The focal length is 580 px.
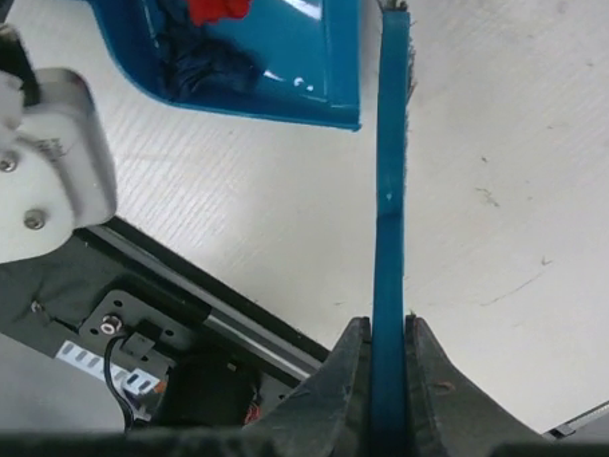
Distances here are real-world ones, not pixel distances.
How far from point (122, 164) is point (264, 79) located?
0.105 metres

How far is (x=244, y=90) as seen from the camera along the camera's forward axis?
306 millimetres

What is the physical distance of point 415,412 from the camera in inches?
3.31

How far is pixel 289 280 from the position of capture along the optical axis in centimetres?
38.4

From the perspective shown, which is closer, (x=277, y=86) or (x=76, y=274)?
(x=277, y=86)

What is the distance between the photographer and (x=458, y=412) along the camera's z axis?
80mm

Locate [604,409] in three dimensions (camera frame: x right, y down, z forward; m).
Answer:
(0.232, 0.141, 0.414)

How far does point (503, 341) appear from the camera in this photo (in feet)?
1.264

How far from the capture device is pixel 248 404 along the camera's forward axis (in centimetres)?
43.0

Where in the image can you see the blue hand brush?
(392,173)

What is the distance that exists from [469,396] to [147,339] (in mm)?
394

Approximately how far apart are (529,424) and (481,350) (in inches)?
3.91

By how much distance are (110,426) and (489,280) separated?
1.194 feet

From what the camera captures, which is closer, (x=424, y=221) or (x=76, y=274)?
(x=424, y=221)

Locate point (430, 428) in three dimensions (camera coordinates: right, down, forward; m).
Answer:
(0.017, 0.026, 0.074)

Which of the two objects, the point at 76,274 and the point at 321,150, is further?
the point at 76,274

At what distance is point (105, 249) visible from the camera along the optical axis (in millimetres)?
401

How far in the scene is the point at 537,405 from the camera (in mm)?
423
